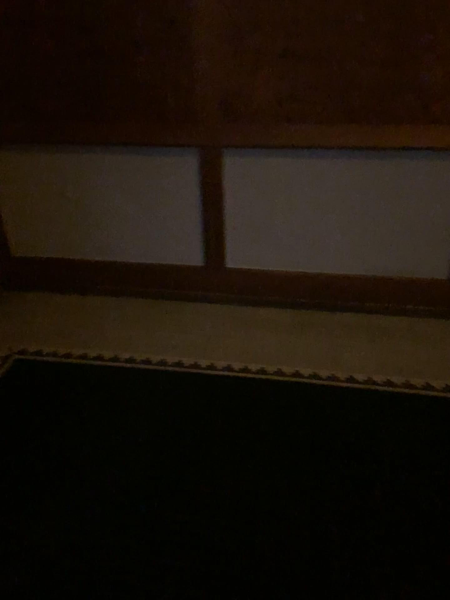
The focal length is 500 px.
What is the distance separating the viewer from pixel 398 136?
2.23 metres

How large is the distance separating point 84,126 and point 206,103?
63cm

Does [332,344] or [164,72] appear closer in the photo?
[164,72]

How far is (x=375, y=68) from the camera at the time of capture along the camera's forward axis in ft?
6.96

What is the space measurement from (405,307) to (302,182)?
2.83ft

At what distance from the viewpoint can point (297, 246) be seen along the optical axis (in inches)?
103

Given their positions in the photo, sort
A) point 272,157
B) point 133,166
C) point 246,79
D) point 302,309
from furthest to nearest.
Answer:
point 302,309
point 133,166
point 272,157
point 246,79

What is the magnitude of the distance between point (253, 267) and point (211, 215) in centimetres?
37

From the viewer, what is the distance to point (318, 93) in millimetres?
2213

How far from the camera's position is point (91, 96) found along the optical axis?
7.86 ft

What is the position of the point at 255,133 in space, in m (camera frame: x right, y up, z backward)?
(0.15, 0.75, -2.35)

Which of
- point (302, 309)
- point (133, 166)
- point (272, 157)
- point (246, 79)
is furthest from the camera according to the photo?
point (302, 309)

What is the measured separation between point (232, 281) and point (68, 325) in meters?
0.91

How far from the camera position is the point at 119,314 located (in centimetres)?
276

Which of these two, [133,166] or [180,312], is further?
[180,312]

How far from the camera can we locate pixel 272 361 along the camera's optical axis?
2.36 meters

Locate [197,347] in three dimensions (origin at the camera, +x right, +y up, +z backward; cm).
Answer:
(-13, -26, -248)

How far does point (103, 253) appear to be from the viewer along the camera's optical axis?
2861mm

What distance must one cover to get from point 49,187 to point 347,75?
1.62m

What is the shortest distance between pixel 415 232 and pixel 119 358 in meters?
1.57

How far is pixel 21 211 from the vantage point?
282 centimetres

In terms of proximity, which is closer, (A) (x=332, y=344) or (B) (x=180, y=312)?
(A) (x=332, y=344)

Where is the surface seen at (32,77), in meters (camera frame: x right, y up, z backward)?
(-0.92, 1.04, -2.41)
